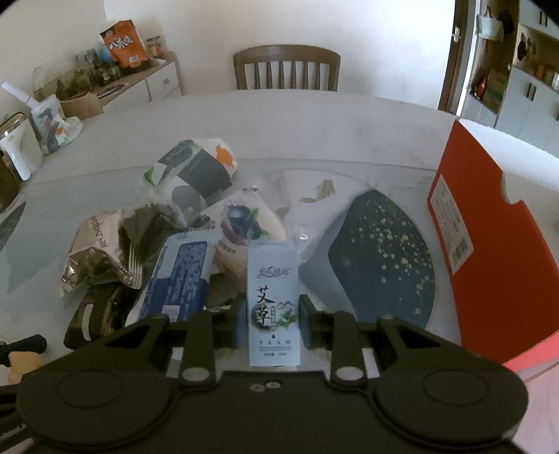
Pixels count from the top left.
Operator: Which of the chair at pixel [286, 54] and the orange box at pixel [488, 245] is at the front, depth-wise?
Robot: The orange box.
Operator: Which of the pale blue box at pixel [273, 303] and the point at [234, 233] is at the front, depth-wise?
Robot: The pale blue box at pixel [273, 303].
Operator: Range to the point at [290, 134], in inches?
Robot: 14.5 inches.
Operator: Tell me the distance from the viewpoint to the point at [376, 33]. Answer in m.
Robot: 0.796 meters.
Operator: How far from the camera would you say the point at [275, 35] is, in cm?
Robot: 86.6 centimeters.
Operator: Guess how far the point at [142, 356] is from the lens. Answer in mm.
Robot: 59 millimeters.
